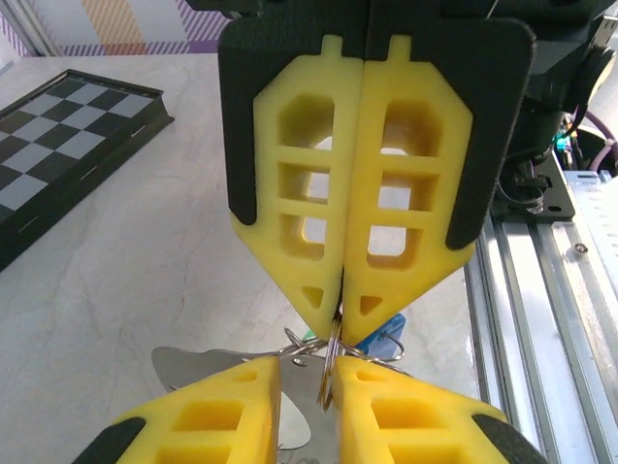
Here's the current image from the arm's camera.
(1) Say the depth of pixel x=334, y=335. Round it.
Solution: 9 cm
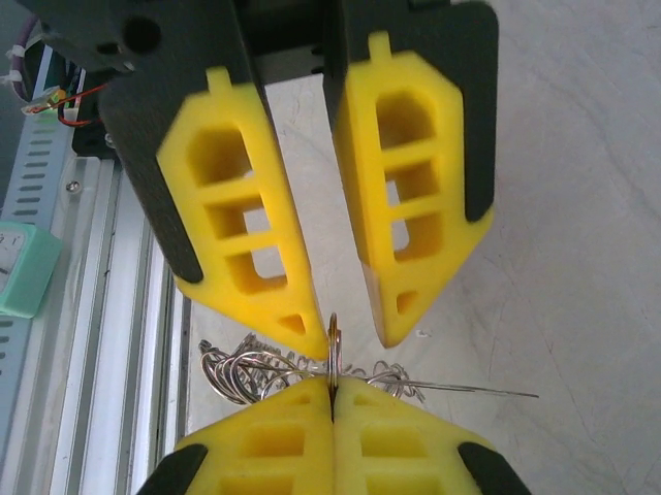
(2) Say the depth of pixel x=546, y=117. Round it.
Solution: 36 cm
